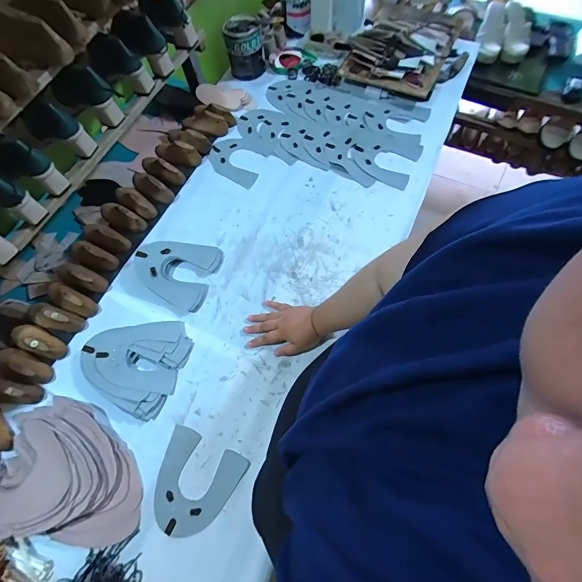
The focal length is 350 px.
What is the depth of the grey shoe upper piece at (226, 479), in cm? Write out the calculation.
Endpoints: (227, 449), (181, 537)
Real size ≈ 18.3 cm
Apparent size = sqrt((227 - 181)^2 + (537 - 449)^2) = 99 px
Distance from the camera = focal length * real size / apparent size = 350 * 18.3 / 99 = 64.7 cm
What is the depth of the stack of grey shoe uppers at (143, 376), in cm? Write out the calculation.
Endpoints: (80, 356), (189, 356)
Real size ≈ 22.7 cm
Apparent size = 189 - 80 = 109 px
Distance from the camera = focal length * real size / apparent size = 350 * 22.7 / 109 = 72.9 cm
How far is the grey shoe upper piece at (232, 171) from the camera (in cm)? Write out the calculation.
Endpoints: (210, 152), (258, 176)
Real size ≈ 14.5 cm
Apparent size = sqrt((258 - 210)^2 + (176 - 152)^2) = 54 px
Distance from the camera = focal length * real size / apparent size = 350 * 14.5 / 54 = 94.0 cm
